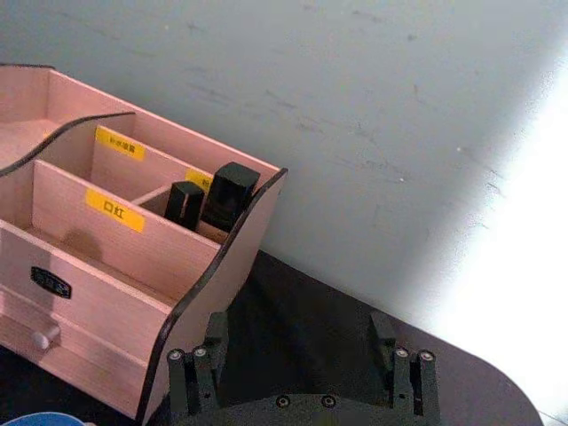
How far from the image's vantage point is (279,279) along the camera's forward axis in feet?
1.326

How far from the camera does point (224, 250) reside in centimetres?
23.4

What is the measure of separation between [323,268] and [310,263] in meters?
0.018

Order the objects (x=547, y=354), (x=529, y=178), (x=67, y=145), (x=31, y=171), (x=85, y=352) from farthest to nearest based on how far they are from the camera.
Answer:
(x=547, y=354), (x=529, y=178), (x=67, y=145), (x=31, y=171), (x=85, y=352)

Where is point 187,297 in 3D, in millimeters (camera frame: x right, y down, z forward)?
(-55, 49, 203)

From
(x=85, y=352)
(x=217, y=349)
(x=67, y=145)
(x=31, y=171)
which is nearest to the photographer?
(x=217, y=349)

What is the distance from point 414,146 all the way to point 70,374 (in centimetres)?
35.9

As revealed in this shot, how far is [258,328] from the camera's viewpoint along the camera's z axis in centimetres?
33.0

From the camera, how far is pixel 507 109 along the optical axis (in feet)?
1.085

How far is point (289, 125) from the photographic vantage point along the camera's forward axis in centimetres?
39.6

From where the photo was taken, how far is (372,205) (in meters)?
0.402

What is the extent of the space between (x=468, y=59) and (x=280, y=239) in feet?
0.920

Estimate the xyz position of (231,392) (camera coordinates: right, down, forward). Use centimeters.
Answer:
(-3.9, 13.8, 26.6)

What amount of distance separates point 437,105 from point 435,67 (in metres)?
0.035

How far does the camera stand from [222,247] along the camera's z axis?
235mm

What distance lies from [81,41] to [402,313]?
531 millimetres

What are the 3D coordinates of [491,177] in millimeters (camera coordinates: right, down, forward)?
(215, -37, 356)

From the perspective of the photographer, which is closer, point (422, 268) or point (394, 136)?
point (394, 136)

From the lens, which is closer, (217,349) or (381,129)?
(217,349)

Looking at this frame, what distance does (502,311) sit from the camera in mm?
403

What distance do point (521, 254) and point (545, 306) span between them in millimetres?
71

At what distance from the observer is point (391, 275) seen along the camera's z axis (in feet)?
1.393
